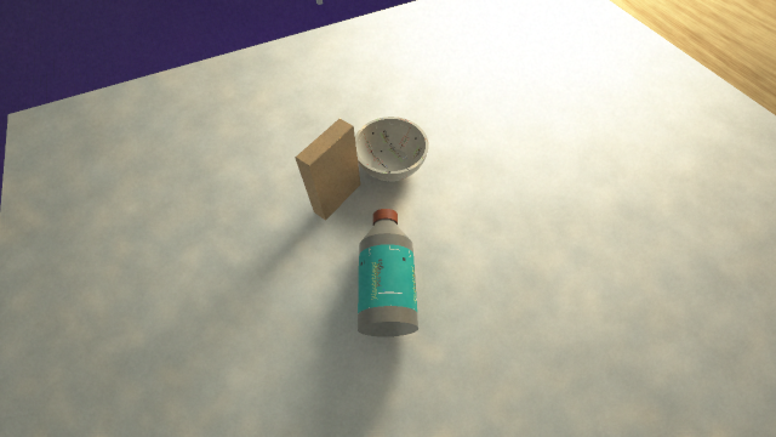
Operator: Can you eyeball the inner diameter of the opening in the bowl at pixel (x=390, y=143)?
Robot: about 3.6 inches
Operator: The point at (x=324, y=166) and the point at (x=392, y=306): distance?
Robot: about 6.6 inches
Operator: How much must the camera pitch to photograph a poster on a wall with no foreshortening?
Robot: about 59 degrees
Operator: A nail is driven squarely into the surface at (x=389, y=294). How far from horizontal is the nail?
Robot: about 85 degrees
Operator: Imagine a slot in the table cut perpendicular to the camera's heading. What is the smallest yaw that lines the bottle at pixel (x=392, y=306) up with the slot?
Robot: about 88 degrees
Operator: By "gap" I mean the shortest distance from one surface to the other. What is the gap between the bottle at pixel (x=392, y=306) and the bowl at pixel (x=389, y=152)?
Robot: about 2.1 inches
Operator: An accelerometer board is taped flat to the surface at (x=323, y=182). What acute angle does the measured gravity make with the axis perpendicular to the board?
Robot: about 90 degrees
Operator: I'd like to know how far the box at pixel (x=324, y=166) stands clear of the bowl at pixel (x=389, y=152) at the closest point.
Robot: about 0.2 inches
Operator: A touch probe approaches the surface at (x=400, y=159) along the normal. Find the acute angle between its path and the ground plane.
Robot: about 89 degrees
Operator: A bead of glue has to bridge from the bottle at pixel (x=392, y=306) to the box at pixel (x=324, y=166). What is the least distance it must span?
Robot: about 2.2 inches
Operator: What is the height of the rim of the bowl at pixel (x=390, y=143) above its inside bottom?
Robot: about 1.6 inches
